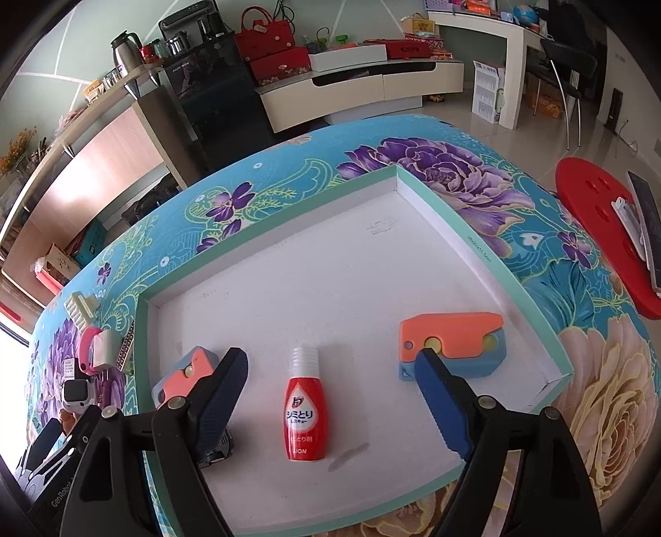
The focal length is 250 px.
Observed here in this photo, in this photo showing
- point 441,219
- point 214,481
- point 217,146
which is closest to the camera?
point 214,481

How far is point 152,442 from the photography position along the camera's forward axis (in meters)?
0.055

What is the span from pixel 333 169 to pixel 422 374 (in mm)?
247

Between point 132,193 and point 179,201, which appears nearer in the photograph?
point 179,201

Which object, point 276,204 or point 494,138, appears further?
point 494,138

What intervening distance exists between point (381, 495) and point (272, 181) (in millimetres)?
324

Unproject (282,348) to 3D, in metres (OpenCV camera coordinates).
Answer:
(-0.034, 0.047, 0.179)

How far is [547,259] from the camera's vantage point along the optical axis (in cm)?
16.2

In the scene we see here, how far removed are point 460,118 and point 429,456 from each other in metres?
1.700

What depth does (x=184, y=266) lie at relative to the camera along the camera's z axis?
0.211 metres

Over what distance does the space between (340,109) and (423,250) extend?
125.7cm

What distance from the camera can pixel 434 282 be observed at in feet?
0.592

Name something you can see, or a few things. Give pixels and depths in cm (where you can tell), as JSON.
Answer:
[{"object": "red bottle", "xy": [303, 417], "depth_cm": 13.1}, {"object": "white tray", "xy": [264, 231], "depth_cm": 22.0}, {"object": "red stool", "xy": [598, 231]}]

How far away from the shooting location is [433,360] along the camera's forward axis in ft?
0.321

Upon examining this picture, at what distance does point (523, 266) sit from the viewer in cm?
16.6

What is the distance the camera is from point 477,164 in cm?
24.3

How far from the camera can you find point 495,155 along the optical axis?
0.254m

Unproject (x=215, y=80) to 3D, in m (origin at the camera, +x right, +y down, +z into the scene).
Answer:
(-0.480, -0.859, 0.725)
